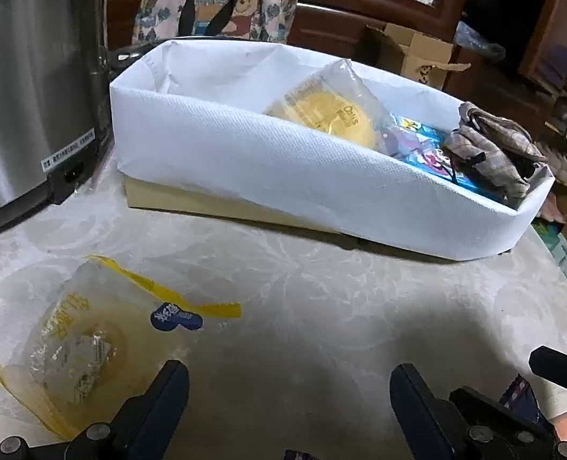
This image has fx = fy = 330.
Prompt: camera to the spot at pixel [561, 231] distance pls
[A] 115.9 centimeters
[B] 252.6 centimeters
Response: A

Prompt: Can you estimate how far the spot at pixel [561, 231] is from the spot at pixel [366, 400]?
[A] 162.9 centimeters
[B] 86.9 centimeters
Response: A

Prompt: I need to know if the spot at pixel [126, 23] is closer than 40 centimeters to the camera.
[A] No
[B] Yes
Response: A

